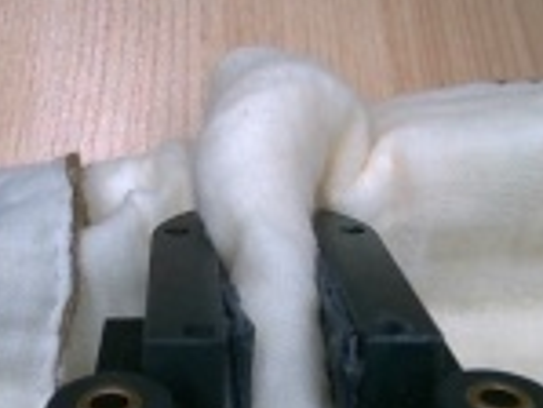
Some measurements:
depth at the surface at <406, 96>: 118 millimeters
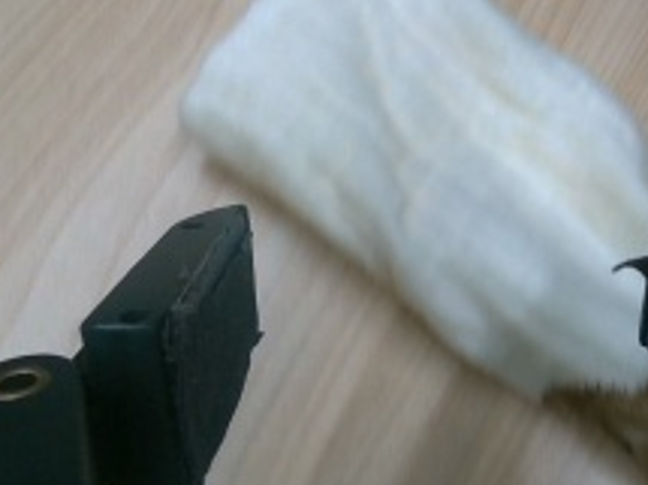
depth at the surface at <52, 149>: 166 millimeters
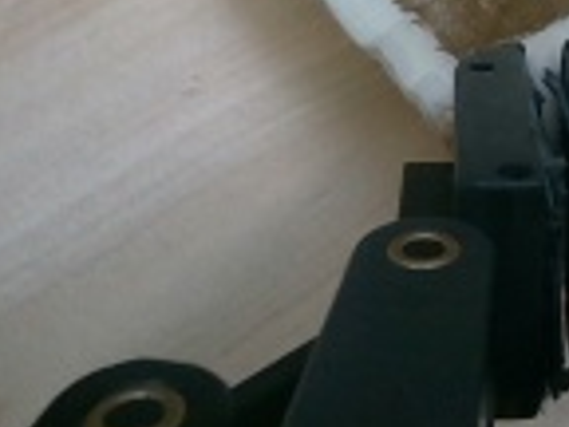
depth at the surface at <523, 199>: 80 millimeters
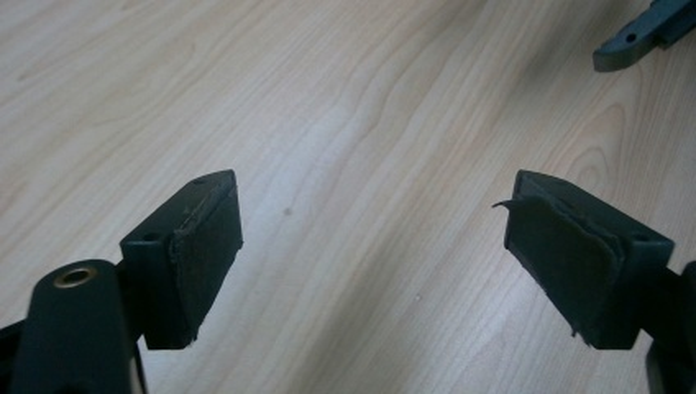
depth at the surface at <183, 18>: 233 millimeters
